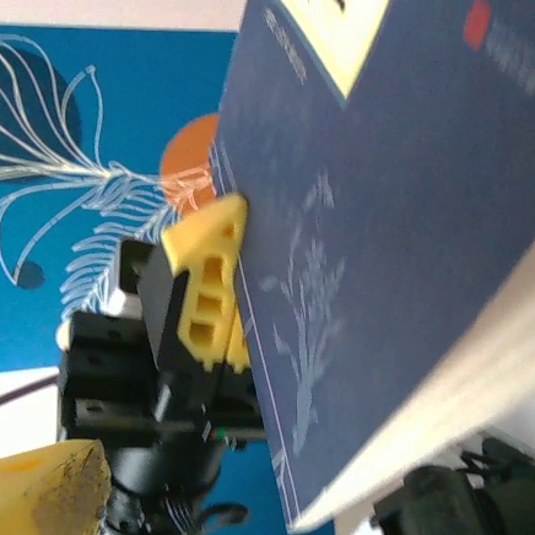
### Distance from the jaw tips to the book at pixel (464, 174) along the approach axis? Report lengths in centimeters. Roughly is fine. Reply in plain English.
For the fingertips to be even with the book at pixel (464, 174), the arm must advance 2 cm.

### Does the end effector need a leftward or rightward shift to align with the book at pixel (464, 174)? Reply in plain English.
With the gripper as reference, the book at pixel (464, 174) sits to the right.

